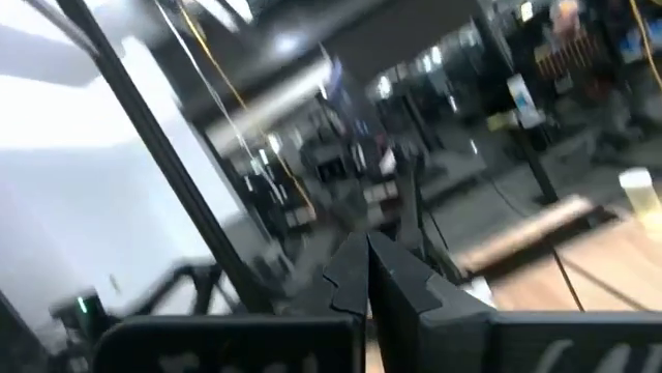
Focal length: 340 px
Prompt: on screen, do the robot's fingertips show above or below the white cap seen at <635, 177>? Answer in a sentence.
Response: The robot's fingertips appear below the white cap seen at <635, 177> in the photo.

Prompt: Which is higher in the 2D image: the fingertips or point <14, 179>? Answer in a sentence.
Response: In the 2D image, point <14, 179> appears higher than the fingertips.

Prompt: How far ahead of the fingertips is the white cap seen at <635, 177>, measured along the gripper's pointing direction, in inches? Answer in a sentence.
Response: Along the tool axis, the white cap seen at <635, 177> sits beyond the tool tip by 10.5 in.

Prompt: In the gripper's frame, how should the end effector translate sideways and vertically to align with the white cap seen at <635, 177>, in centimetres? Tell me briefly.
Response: Move 32.9 cm right and 6.9 cm down.

